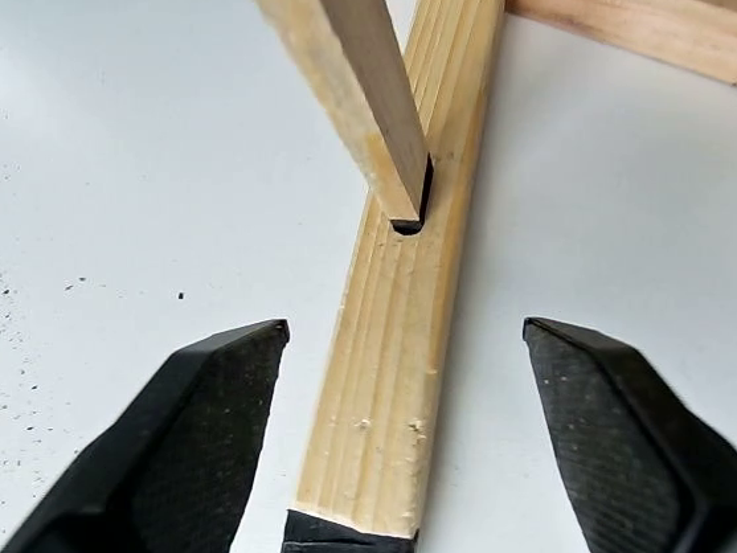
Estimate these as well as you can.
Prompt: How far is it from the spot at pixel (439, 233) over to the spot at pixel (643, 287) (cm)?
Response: 7.4 centimetres

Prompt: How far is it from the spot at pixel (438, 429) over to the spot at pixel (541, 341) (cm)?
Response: 5.8 centimetres

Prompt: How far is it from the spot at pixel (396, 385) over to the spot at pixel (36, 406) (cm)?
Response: 15.4 centimetres

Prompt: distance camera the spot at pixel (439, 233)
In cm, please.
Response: 14.0 centimetres

